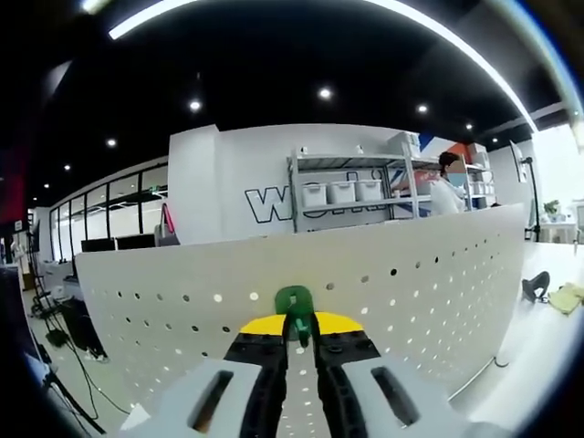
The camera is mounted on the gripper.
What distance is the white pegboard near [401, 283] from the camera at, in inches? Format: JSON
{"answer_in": 5.2}
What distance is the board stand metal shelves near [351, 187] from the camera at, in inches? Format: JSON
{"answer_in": 80.8}
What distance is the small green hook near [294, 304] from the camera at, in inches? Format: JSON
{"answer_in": 4.7}
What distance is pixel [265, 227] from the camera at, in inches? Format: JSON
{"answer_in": 99.6}
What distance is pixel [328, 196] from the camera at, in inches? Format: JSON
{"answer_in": 84.1}
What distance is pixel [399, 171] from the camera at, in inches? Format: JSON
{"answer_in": 107.9}
